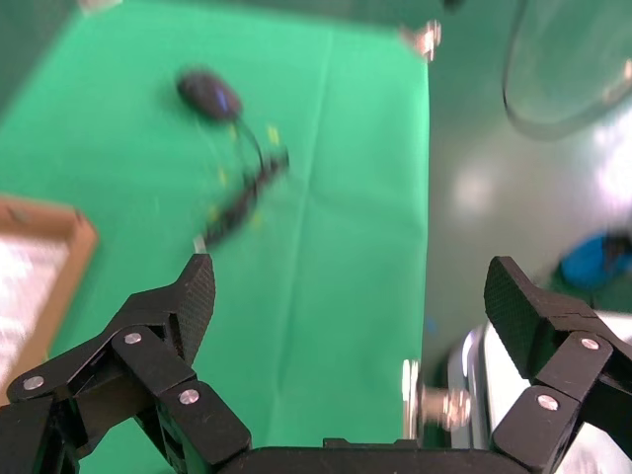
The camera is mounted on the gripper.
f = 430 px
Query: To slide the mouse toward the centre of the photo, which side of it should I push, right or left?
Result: Left
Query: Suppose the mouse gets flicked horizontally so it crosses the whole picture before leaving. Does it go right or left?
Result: Right
